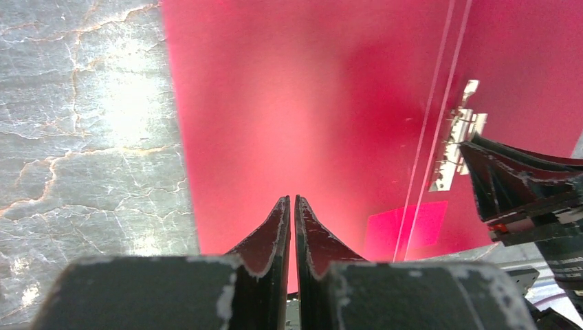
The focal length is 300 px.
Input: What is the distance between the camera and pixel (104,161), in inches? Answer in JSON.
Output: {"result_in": 9.2}
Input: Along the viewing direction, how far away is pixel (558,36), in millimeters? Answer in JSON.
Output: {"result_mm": 306}
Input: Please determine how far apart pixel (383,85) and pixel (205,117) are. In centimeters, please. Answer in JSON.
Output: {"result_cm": 16.2}
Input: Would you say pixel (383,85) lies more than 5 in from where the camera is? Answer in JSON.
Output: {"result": true}
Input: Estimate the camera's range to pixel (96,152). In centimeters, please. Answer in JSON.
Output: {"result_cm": 22.9}
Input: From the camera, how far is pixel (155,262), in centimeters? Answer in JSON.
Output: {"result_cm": 3.3}
